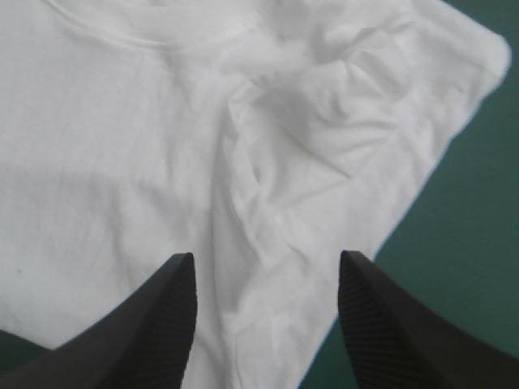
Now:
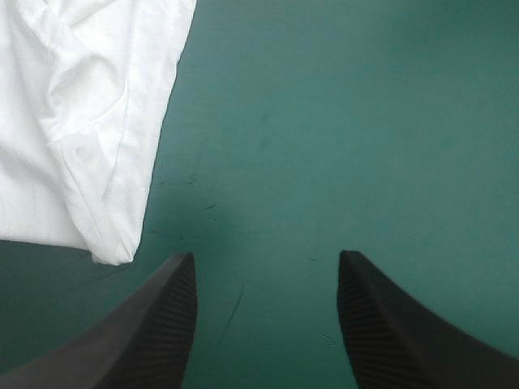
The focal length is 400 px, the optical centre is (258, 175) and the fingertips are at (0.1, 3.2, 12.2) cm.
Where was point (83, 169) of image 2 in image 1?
[249, 367]
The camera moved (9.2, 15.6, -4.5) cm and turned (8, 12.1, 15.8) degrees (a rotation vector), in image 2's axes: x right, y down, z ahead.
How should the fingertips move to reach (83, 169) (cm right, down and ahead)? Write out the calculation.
Match in image 1: (249, 367)
Lens distortion: small
Without the rotation = (249, 367) rotated by (-8, -12.1, -15.8) degrees = (226, 451)
Shift in y = 451 - 169 = 282 px
Pixels from centre = 451 - 175 = 276 px
Depth = (focal length * move down - pixels from centre * move ahead) / shift = (400 * 15.6 - 276 * (-4.5)) / 282 = (6240 - (-1242)) / 282 = 7482 / 282 = 26.5 cm
Right of the camera = (x - centre x) * depth / focal length = (83 - 258) * 26.5 / 400 = -11.6 cm
Down from the camera = (y - centre y) * depth / focal length = (169 - 175) * 26.5 / 400 = -0.4 cm
Offset = (right, down, depth) - fingertips = (-11.6, -0.4, 26.5) - (0.1, 3.2, 12.2) = (-11.7, -3.6, 14.3) cm
Is that point where the fingertips would close? no
